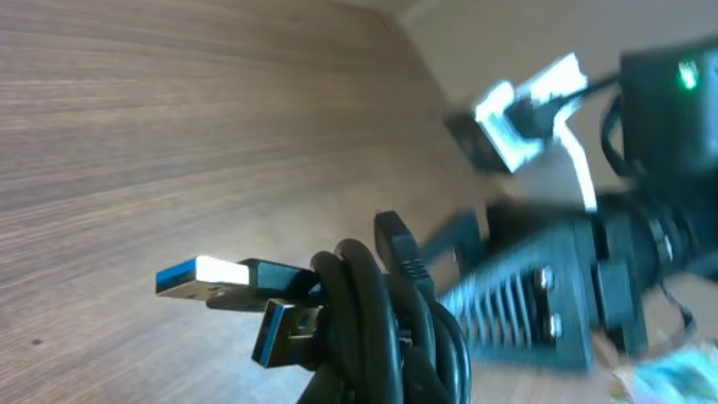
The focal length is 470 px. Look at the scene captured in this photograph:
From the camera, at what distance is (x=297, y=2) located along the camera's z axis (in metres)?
0.654

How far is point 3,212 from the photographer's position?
11.03 inches

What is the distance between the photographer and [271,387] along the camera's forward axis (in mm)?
346

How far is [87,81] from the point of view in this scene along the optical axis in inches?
14.21

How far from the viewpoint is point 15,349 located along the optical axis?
0.830 feet

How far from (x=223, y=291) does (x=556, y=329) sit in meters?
0.153

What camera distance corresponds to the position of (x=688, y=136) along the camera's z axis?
0.229 m

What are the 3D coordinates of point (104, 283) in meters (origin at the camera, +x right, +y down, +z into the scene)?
(-0.160, 0.051, 0.301)

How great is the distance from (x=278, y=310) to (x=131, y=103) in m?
0.343

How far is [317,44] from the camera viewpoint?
637mm

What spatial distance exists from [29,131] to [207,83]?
17.0 centimetres

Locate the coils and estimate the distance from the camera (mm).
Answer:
(381, 330), 82 mm

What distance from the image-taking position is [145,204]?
0.347 m

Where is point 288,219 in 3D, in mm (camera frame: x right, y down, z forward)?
(-65, 16, 443)

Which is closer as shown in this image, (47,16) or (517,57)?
(47,16)

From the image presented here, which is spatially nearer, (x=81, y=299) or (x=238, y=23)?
(x=81, y=299)

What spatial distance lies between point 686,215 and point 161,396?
317 millimetres

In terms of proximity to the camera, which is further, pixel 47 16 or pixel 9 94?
pixel 47 16
